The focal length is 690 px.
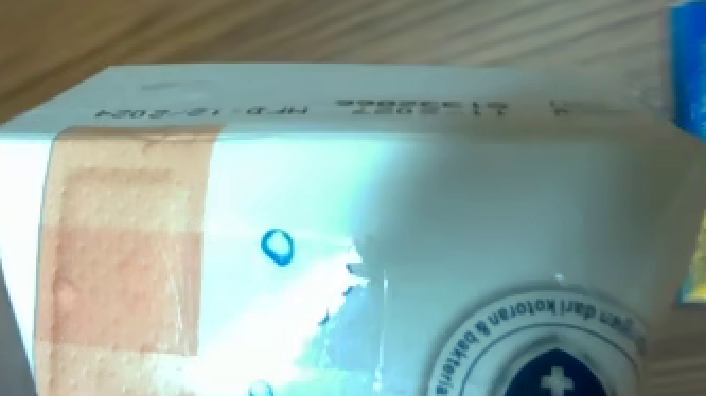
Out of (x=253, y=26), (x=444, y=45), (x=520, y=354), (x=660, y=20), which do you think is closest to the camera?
(x=520, y=354)

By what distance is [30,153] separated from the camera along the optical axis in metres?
0.067

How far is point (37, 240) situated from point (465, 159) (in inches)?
1.69

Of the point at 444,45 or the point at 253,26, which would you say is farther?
the point at 253,26

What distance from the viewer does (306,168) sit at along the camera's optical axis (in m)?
0.063

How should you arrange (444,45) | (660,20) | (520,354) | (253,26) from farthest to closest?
(253,26)
(444,45)
(660,20)
(520,354)

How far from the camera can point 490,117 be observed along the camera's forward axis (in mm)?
65

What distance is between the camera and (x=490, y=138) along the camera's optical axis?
6.2 cm

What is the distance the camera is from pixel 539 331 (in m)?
0.062

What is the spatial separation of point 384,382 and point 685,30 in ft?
0.797

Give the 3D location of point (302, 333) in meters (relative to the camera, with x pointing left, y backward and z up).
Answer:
(0.005, -0.065, -0.013)

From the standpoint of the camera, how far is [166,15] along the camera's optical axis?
1.165 feet

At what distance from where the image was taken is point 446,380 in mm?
63

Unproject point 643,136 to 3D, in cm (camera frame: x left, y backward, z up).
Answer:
(-2.6, -6.3, 0.6)

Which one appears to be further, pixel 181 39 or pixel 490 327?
pixel 181 39

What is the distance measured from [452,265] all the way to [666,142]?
0.072 ft

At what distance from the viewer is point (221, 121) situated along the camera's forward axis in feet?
0.224

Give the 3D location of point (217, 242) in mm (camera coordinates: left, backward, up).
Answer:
(13, -65, -4)

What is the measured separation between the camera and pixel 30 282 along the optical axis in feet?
0.226

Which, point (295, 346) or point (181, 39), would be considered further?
point (181, 39)
